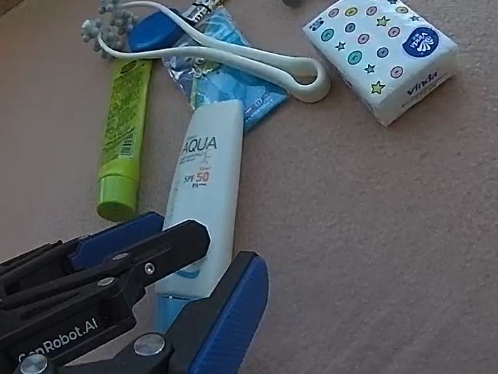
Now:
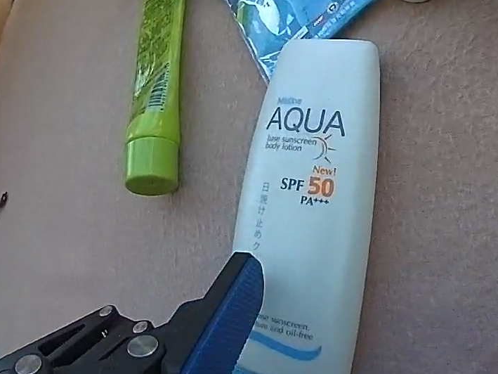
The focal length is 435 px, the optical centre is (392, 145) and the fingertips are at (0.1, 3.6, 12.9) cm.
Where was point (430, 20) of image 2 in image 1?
[317, 114]
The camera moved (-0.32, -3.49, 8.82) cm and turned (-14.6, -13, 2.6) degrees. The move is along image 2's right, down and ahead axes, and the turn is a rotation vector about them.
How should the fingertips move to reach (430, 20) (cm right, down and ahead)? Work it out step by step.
In image 1: (317, 114)
Lens distortion: too large to triangulate
Depth by eye: about 14.9 cm
Right of the camera: about 1.4 cm
Down from the camera: about -4.4 cm
From the fingertips = (right, down, depth) - fingertips = (1.4, -4.4, 14.9) - (0.1, 3.6, 12.9) = (1.3, -8.0, 2.0) cm
Is that point where the fingertips would close? no
